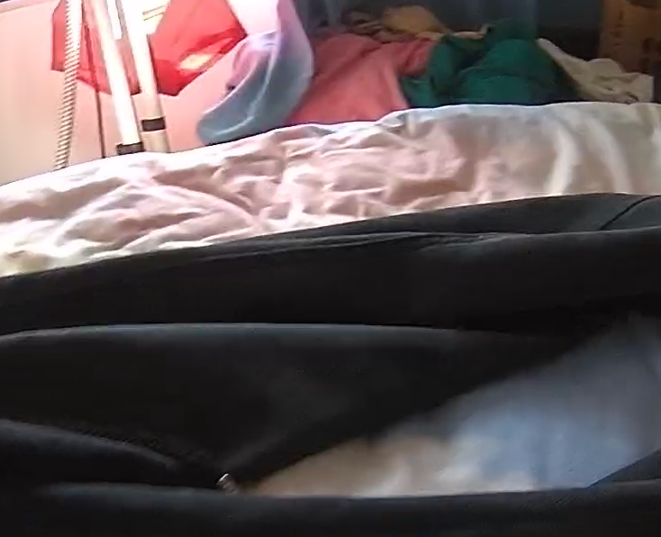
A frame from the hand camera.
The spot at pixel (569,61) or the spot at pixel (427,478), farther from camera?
The spot at pixel (569,61).

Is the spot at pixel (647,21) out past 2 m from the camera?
Nope.

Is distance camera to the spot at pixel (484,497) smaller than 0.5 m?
Yep.

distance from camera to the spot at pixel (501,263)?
0.36 m.

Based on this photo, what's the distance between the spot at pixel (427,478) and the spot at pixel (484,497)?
0.06 m.

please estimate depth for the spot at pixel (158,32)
1.28 m.

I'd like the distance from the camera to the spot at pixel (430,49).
1.40 m.

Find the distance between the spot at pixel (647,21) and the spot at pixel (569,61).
0.41 m.

